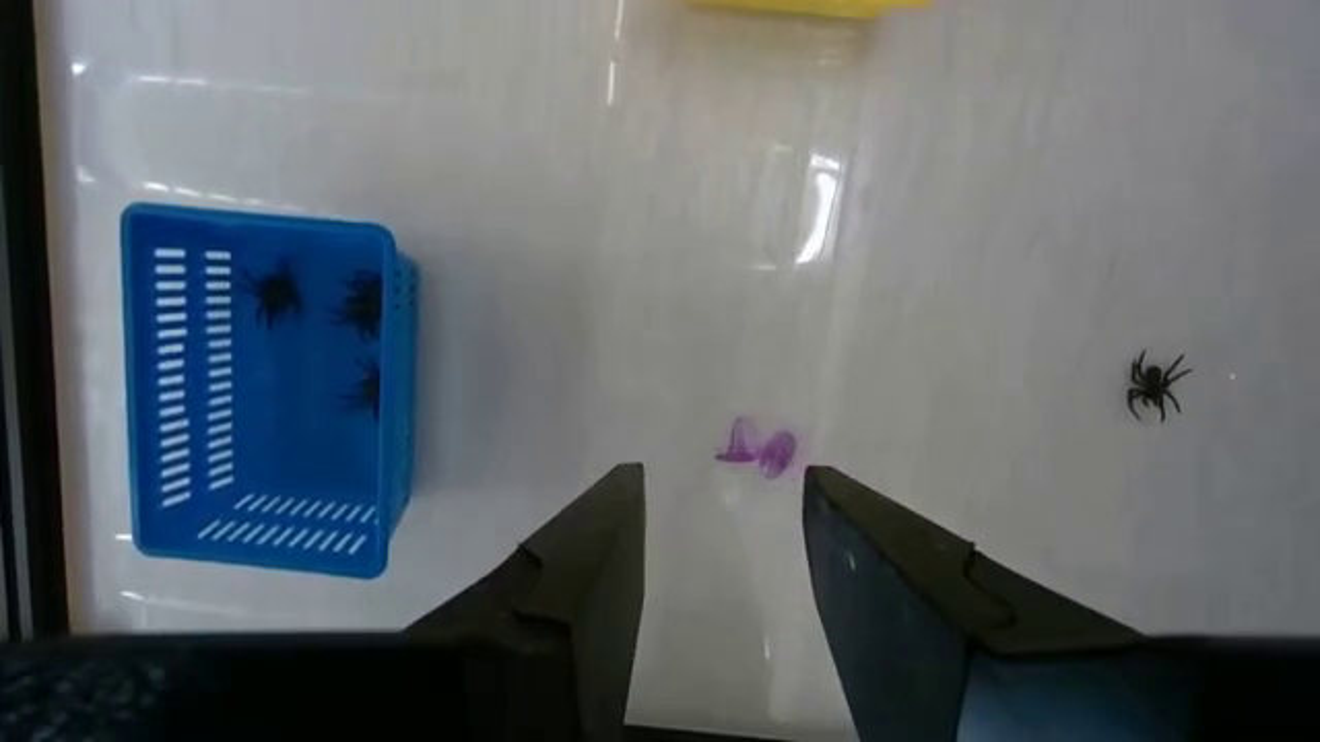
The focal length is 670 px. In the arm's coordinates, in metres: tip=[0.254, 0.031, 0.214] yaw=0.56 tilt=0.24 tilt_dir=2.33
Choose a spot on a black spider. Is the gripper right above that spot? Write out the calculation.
Black spider: at (1151, 380)
Going straight down, the gripper lands at: (709, 364)
Gap right in the picture ≈ 0.214 m
Gap up in the picture ≈ -0.007 m
Picture right, in the arm's axes = (cos(yaw), sin(yaw)) = (cos(0.56), sin(0.56)) = (0.847, 0.531)
Picture up, in the arm's axes = (-sin(yaw), cos(yaw)) = (-0.531, 0.847)
Move = gap right · picture right + gap up · picture up = 0.214 · (0.847, 0.531) + (-0.007) · (-0.531, 0.847) = (0.185, 0.108) m
New position = tip + move = (0.254, 0.031) + (0.185, 0.108) = (0.439, 0.139) m
Length of the move = √(0.185² + 0.108²) = 0.214 m
Lined up (within 0.02 m)? 0.214 ≥ 0.02, so no
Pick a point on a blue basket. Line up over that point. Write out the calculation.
Blue basket: at (269, 343)
Going straight down, the gripper lands at: (709, 364)
Gap right in the picture ≈ -0.216 m
Gap up in the picture ≈ 0.011 m
Picture right, in the arm's axes = (cos(yaw), sin(yaw)) = (cos(0.56), sin(0.56)) = (0.847, 0.531)
Picture up, in the arm's axes = (-sin(yaw), cos(yaw)) = (-0.531, 0.847)
Move = gap right · picture right + gap up · picture up = -0.216 · (0.847, 0.531) + 0.011 · (-0.531, 0.847) = (-0.189, -0.105) m
New position = tip + move = (0.254, 0.031) + (-0.189, -0.105) = (0.065, -0.074) m
Length of the move = √((-0.189)² + (-0.105)²) = 0.216 m
Lined up already (within 0.02 m)? 0.216 ≥ 0.02, so no
